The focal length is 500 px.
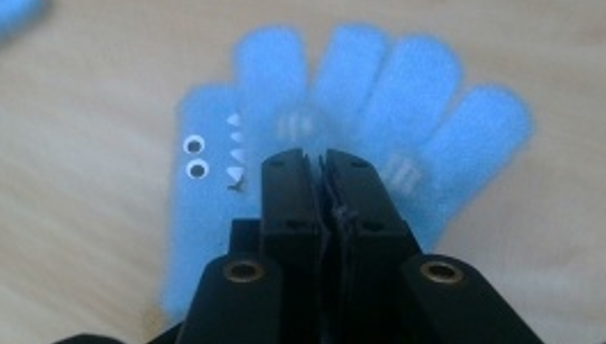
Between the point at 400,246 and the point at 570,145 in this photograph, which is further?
the point at 570,145

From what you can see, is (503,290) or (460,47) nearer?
(503,290)

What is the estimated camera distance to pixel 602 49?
0.210 metres

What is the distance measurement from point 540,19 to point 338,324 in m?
0.185

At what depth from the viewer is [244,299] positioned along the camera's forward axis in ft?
0.218

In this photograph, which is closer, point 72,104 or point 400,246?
point 400,246

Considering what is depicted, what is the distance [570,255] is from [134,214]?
0.142m

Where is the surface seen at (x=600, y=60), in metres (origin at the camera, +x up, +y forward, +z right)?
(0.044, 0.207, 0.117)

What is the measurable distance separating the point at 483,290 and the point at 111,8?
0.193 m

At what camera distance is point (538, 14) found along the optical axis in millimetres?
218

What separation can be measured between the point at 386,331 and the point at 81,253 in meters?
0.113

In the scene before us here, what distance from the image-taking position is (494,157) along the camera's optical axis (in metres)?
0.181

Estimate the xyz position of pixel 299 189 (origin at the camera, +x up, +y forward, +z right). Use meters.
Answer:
(-0.003, 0.092, -0.001)

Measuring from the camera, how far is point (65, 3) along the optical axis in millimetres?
207

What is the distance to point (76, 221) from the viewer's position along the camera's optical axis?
0.161 meters

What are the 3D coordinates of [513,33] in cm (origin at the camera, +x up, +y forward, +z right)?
(5.7, 21.2, 8.6)

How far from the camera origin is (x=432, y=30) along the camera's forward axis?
21.0 cm

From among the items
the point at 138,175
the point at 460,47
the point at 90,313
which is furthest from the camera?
the point at 460,47

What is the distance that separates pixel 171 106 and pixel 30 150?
0.172 ft

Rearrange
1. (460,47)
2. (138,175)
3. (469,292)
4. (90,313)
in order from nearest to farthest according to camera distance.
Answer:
(469,292)
(90,313)
(138,175)
(460,47)

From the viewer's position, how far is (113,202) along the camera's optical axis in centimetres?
16.4

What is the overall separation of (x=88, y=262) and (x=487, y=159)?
13.9cm

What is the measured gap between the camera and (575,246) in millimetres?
168
